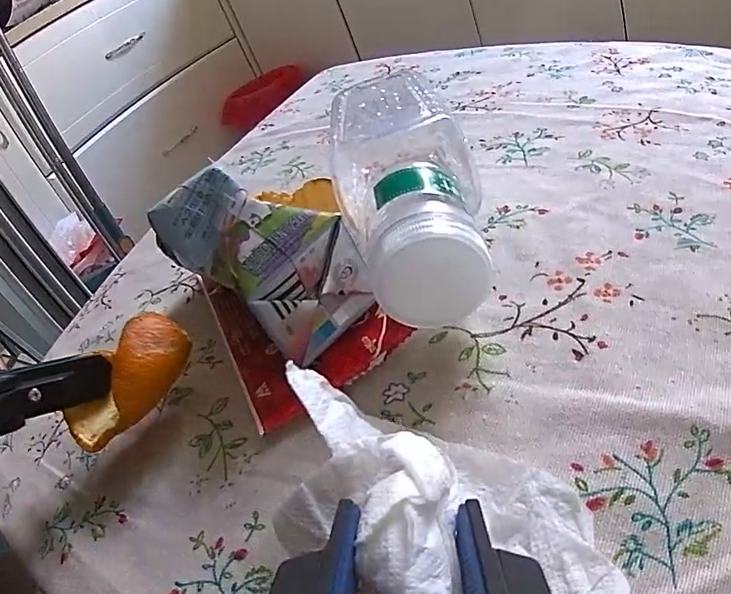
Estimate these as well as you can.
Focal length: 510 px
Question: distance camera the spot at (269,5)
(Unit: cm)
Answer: 136.6 cm, roughly.

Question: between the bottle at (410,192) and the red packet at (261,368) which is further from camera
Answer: The red packet is the farther one.

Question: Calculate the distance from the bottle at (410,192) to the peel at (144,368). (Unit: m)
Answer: I'd say 0.116 m.

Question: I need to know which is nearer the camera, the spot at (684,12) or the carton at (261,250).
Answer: The carton at (261,250) is nearer.

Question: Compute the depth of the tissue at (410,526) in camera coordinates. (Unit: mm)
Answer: Roughly 105 mm.

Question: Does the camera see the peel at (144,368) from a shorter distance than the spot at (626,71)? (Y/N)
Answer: Y

